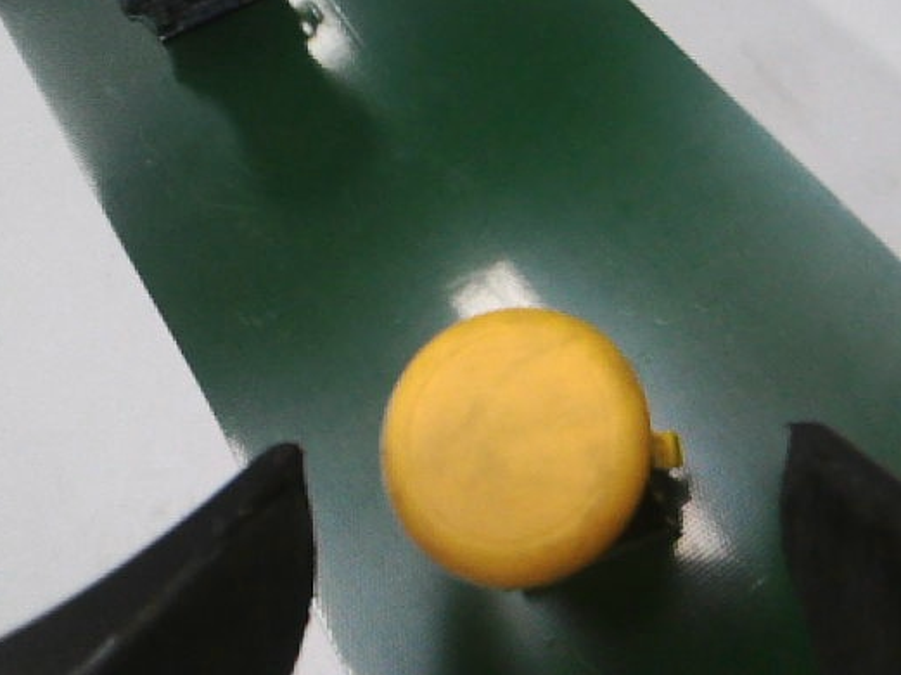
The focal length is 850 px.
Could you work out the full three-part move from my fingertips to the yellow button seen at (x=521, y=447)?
0.5 cm left, then 0.6 cm up, then 0.4 cm forward
